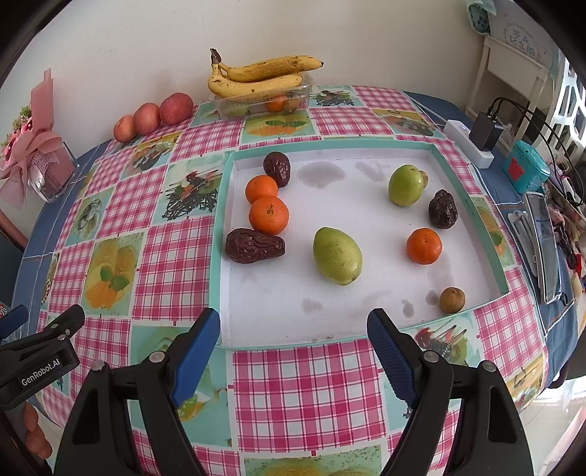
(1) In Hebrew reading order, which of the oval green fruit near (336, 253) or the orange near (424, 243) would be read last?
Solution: the oval green fruit
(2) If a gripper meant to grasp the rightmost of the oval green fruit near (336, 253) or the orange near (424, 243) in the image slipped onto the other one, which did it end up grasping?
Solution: the oval green fruit
